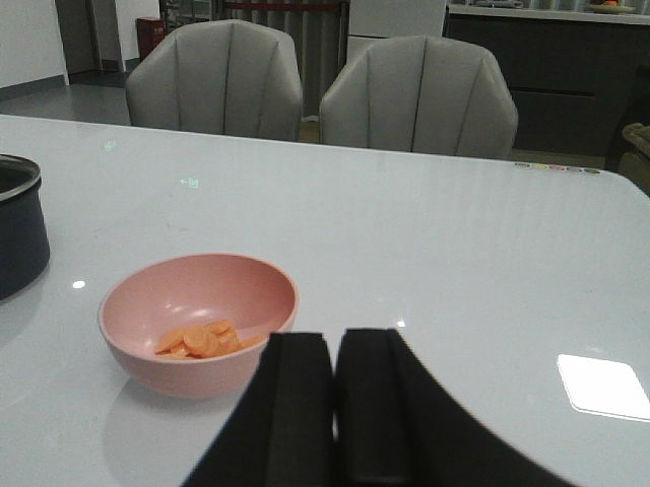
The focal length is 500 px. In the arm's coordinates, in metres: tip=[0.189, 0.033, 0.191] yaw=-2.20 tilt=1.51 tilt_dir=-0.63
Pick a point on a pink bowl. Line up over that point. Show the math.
Pink bowl: pixel (181, 291)
Spot straight below the gripper: (334, 368)
Error right in the picture ≈ -0.119 m
Error up in the picture ≈ 0.259 m
Picture right, in the arm's axes = (cos(yaw), sin(yaw)) = (cos(-2.20), sin(-2.20)) = (-0.589, -0.808)
Picture up, in the arm's axes = (-sin(yaw), cos(yaw)) = (0.808, -0.589)
Move = error right * picture right + error up * picture up = -0.119 * (-0.589, -0.808) + 0.259 * (0.808, -0.589) = (0.279, -0.056) m
Goal = tip + move = (0.189, 0.033) + (0.279, -0.056) = (0.468, -0.023) m
Length of the move = sqrt(0.279^2 + (-0.056)^2) = 0.285 m
Already lined up (within 0.02 m)? 0.285 >= 0.02, so no
